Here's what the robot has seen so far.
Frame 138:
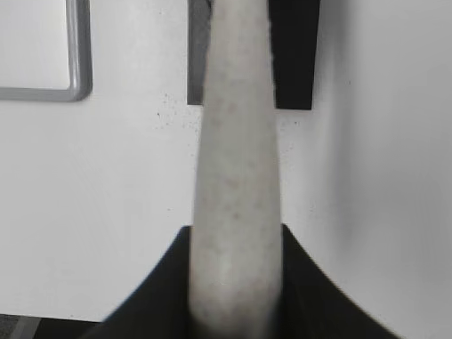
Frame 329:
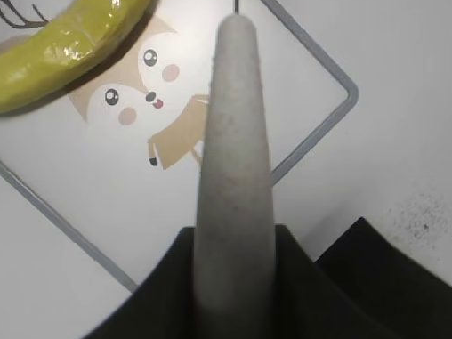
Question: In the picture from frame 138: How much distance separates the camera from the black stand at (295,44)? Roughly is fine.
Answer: About 265 mm

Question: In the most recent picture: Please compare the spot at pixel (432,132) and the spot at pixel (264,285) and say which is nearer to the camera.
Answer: The spot at pixel (264,285)

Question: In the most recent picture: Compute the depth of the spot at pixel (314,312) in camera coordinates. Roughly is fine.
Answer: About 77 mm

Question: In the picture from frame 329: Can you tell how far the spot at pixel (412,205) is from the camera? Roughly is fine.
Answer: About 320 mm

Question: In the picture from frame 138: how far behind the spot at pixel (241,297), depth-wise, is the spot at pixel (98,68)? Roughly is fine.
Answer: About 204 mm

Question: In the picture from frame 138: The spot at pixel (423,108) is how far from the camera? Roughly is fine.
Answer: About 271 mm

